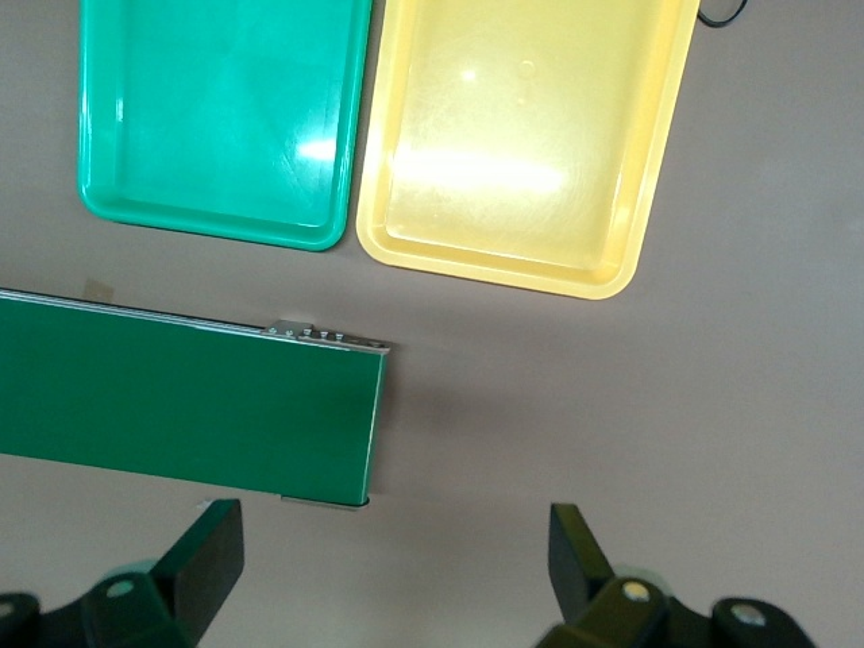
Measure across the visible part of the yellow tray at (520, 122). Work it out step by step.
Real size ≈ 26.3 cm
Opposite edges: (371, 112), (661, 151)
Size in the image = √((661 - 371)² + (151 - 112)²) = 293 px
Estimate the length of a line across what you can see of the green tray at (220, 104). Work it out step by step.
Real size ≈ 25.3 cm
Opposite edges: (80, 120), (356, 125)
Size in the image = √((356 - 80)² + (125 - 120)²) = 276 px
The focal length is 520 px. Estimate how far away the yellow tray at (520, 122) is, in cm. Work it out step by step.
Distance from the camera = focal length · real size / size in the image = 520 · 26.3 / 293 = 46.7 cm
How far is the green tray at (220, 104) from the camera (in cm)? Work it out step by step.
Distance from the camera = focal length · real size / size in the image = 520 · 25.3 / 276 = 47.7 cm
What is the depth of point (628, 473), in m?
0.557
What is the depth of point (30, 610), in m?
0.102
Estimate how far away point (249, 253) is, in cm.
51.7
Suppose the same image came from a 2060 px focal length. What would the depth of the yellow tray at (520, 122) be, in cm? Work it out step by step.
Distance from the camera = focal length · real size / size in the image = 2060 · 26.3 / 293 = 184.9 cm
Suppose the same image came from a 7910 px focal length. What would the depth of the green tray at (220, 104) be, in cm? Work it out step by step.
Distance from the camera = focal length · real size / size in the image = 7910 · 25.3 / 276 = 725.1 cm
